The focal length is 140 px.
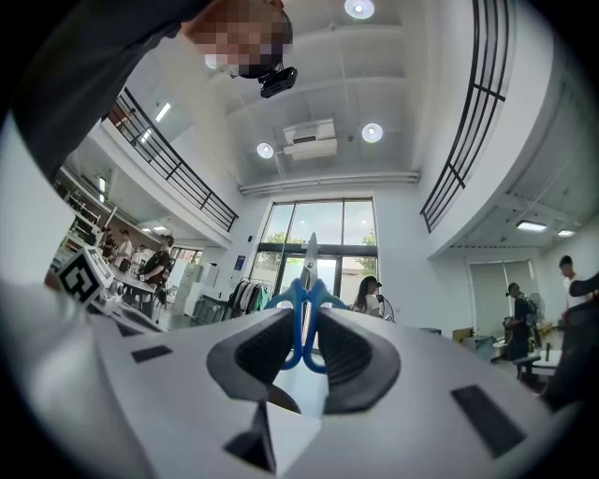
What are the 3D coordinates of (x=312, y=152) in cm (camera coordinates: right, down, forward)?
(22.9, -260.3, 387.2)

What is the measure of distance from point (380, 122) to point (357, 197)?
96.79 inches

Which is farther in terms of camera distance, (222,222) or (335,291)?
(222,222)

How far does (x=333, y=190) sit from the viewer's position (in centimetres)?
444.7

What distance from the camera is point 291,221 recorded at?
463.8 centimetres

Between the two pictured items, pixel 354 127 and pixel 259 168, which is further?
pixel 259 168

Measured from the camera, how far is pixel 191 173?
3154 mm

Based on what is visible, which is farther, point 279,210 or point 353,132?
point 279,210

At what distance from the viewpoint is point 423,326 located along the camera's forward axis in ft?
7.045

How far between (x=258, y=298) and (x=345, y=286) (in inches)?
82.29

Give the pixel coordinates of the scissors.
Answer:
(306,280)

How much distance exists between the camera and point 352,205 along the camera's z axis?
4.361 metres

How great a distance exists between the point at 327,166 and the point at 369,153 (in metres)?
1.529

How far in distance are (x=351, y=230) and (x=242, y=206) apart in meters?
4.155

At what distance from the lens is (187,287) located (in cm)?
355.1

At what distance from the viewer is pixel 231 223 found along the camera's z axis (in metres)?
4.861

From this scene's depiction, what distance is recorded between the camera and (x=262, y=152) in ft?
12.543

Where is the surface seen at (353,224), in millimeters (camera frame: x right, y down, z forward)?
(1435, -421, 4024)
